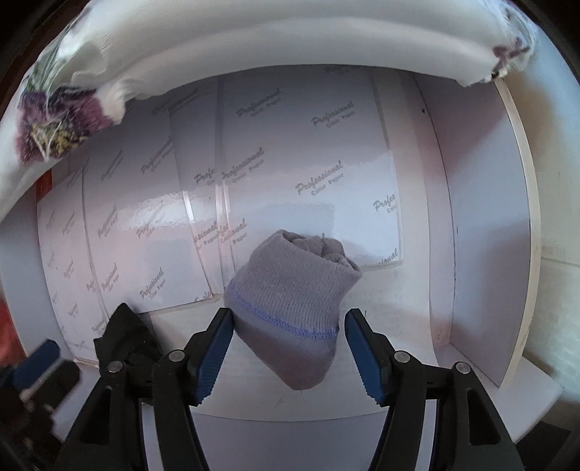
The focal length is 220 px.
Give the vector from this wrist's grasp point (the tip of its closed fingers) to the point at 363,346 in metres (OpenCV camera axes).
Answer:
(0.031, 0.006, -0.044)

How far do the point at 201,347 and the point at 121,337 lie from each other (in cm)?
15.8

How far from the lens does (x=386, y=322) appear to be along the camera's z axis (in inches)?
7.38

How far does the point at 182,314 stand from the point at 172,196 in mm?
113

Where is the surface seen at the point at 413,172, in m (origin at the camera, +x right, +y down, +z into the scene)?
(0.110, -0.067, 0.168)

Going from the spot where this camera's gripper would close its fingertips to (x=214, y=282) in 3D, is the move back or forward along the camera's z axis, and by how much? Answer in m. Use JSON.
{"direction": "forward", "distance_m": 0.058}

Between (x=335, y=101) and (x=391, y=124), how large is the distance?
2.12 inches

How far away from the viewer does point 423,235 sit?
17.6cm

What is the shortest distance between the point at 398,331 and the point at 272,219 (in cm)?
16.0

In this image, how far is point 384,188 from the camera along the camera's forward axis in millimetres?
172

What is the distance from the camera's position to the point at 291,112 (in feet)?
0.542

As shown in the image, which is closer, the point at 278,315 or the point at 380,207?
the point at 278,315

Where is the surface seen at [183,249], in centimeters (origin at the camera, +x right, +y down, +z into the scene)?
(-9.5, 0.1, 18.5)

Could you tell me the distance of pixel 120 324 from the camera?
16.7 cm

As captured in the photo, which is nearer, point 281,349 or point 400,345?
point 281,349

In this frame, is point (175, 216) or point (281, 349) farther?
point (175, 216)

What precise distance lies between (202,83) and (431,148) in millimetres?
228

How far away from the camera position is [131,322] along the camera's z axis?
0.566 feet

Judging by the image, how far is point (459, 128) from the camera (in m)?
0.126

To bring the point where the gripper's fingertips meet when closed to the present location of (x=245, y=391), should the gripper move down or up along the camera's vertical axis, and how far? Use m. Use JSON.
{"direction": "down", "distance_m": 0.107}

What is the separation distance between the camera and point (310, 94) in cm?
16.1

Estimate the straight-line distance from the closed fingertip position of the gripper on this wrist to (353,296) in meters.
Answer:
0.079

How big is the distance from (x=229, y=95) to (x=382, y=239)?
18.9cm

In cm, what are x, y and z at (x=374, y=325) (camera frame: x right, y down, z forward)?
(8.0, 7.2, 18.8)

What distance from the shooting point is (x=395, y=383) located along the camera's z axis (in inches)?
2.46
